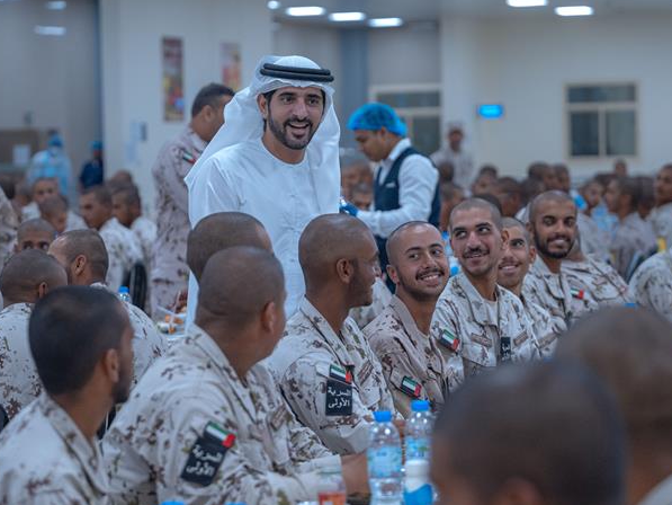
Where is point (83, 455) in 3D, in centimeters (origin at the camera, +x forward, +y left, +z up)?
(301, 58, -47)

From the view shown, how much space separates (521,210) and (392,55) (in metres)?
15.0

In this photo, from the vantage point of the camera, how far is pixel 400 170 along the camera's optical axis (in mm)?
7853

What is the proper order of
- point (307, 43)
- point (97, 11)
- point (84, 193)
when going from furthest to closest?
point (307, 43) → point (97, 11) → point (84, 193)

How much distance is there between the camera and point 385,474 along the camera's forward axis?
3.48 metres

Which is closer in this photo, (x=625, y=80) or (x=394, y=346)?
(x=394, y=346)

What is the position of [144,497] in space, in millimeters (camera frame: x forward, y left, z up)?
(3339, 486, -621)

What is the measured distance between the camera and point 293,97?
211 inches

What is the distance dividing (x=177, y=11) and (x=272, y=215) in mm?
11698

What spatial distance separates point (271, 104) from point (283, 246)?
1.92ft

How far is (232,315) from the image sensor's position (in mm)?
3507

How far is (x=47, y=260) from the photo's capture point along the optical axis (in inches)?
203

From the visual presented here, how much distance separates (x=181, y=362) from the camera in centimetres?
344

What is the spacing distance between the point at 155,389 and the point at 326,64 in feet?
72.7

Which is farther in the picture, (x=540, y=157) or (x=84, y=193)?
(x=540, y=157)

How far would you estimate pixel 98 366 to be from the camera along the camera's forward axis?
10.2 ft

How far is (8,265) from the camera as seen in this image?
5143 mm

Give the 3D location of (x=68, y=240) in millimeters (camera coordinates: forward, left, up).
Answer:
(5833, 1189, 52)

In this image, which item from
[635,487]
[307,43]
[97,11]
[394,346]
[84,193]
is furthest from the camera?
[307,43]

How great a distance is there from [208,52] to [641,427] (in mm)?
15034

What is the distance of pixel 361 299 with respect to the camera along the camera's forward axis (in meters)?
4.49

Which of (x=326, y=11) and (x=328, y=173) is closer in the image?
(x=328, y=173)

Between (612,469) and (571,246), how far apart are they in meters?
5.30
